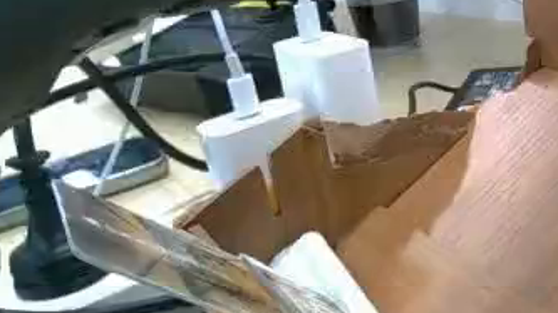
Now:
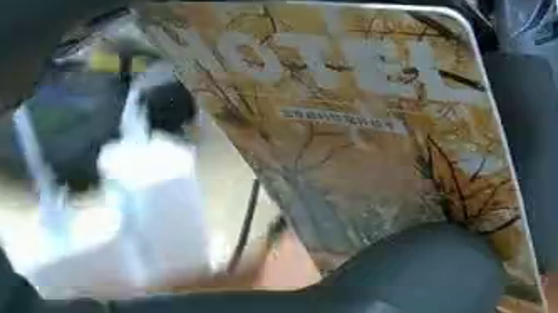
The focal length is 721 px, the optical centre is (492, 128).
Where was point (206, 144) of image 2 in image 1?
hidden
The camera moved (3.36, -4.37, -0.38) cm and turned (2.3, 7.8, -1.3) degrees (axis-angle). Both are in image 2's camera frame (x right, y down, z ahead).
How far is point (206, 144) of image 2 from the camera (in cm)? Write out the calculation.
Same point in image 1: hidden, so can't triangulate
Estimated depth ≈ 62.2 cm
